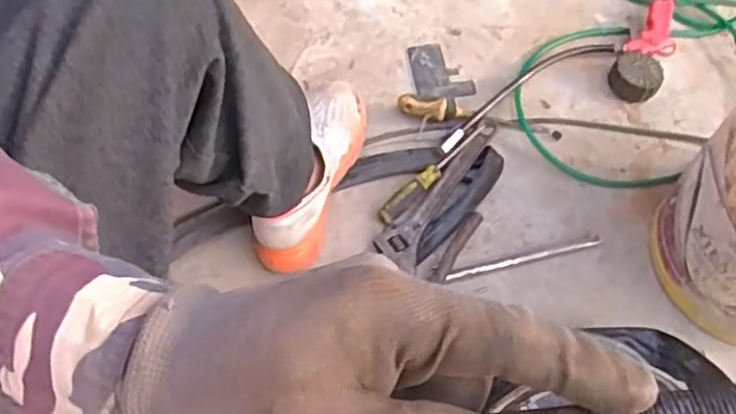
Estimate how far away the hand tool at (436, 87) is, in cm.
97.8
